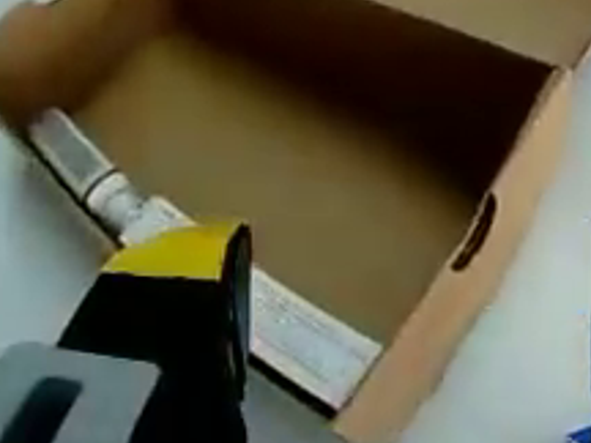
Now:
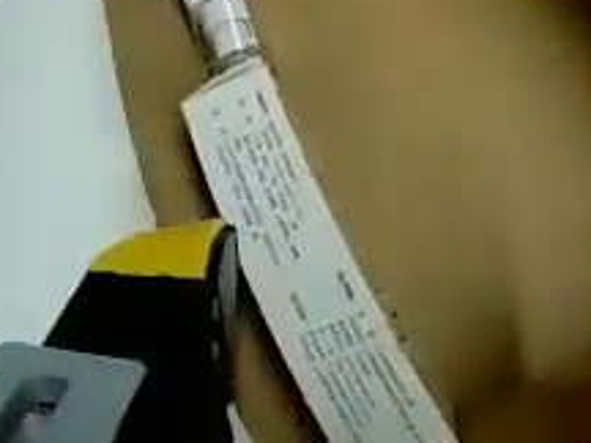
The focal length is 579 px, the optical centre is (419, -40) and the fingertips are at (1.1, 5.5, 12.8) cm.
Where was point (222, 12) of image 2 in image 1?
[121, 205]
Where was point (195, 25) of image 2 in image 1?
[105, 222]
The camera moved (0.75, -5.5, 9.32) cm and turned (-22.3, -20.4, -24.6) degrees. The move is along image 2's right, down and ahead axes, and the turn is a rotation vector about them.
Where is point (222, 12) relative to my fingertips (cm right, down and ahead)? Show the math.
Match in image 1: (121, 205)
Lens distortion: too large to triangulate
Estimated depth ≈ 20.8 cm
Right of the camera ≈ -7.4 cm
Down from the camera ≈ 2.0 cm
Offset = (right, down, depth) − fingertips = (-7.4, 2.0, 20.8) − (1.1, 5.5, 12.8) = (-8.5, -3.5, 8.0) cm
Would the fingertips close on that exact spot? no
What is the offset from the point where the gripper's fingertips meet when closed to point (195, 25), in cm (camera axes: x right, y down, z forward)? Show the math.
Match in image 1: (105, 222)
Lens distortion: too large to triangulate
Estimated depth ≈ 21.0 cm
Right of the camera ≈ -8.6 cm
Down from the camera ≈ 2.5 cm
Offset = (right, down, depth) − fingertips = (-8.6, 2.5, 21.0) − (1.1, 5.5, 12.8) = (-9.7, -3.0, 8.2) cm
Would the fingertips close on that exact spot? no
